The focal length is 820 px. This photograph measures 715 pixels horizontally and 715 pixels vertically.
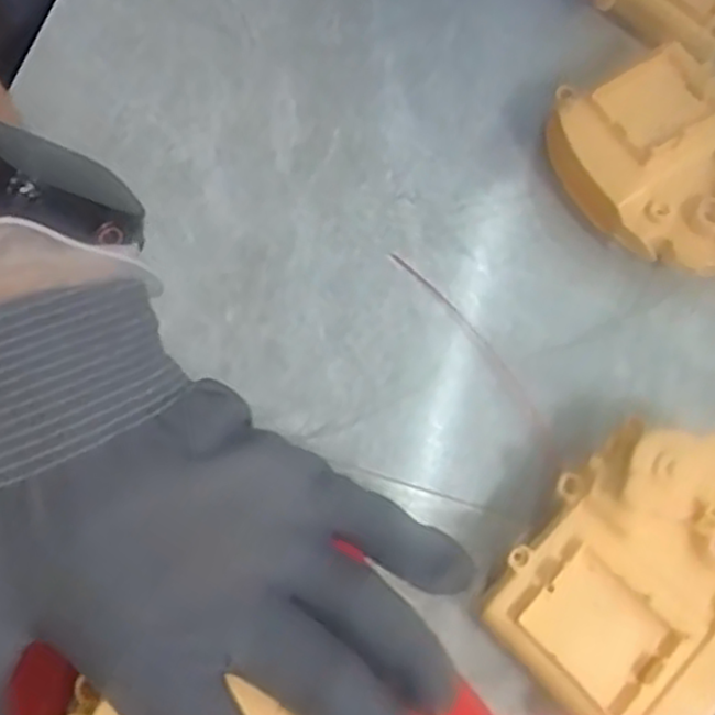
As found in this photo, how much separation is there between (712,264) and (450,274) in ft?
0.312

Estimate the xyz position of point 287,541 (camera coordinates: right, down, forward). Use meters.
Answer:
(-0.018, 0.048, 0.217)

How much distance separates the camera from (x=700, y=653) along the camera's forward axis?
25.1 cm

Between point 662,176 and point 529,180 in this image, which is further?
point 529,180

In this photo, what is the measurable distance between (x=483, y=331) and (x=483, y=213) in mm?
50

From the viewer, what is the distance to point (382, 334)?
30.9 centimetres

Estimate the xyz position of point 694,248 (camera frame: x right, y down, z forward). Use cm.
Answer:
(12.2, -4.0, 29.4)

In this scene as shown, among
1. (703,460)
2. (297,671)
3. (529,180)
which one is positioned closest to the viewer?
(297,671)

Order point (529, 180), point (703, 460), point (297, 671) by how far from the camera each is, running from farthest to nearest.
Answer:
point (529, 180) > point (703, 460) > point (297, 671)

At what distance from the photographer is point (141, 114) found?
328mm

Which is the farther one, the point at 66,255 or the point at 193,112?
the point at 193,112

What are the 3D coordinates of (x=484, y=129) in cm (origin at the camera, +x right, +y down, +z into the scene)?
(5.3, -9.5, 33.4)

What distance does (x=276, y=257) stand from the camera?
0.313 meters

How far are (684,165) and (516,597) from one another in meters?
0.168

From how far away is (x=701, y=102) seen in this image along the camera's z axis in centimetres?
30.5

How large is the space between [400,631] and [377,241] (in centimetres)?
15.2

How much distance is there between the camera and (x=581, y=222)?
320 mm

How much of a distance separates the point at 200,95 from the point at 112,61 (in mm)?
41

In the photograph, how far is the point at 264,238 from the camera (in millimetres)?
314

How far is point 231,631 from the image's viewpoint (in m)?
0.198

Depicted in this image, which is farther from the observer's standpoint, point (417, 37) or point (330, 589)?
point (417, 37)

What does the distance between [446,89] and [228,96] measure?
0.090 meters

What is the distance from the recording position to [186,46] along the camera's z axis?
0.337 metres
